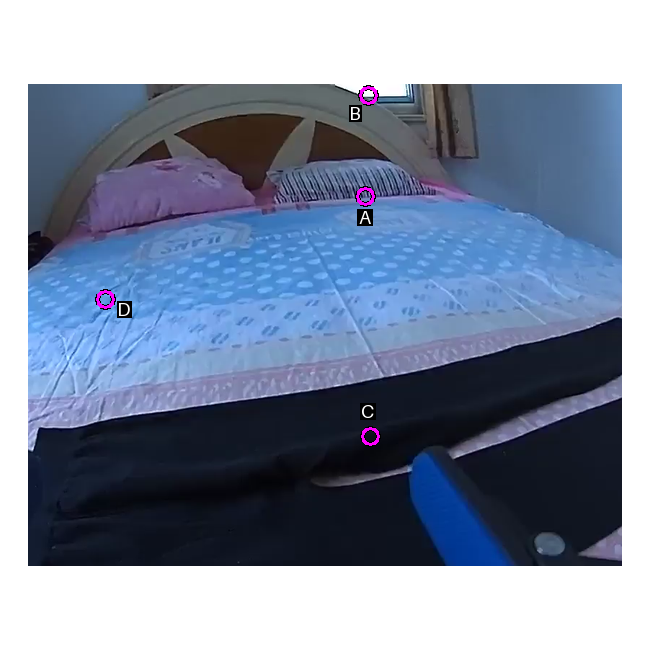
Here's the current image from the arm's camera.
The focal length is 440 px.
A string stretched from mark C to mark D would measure 656mm.
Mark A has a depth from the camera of 1640mm.
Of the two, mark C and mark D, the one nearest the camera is mark C.
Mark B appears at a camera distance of 1972mm.
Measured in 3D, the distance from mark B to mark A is 725mm.
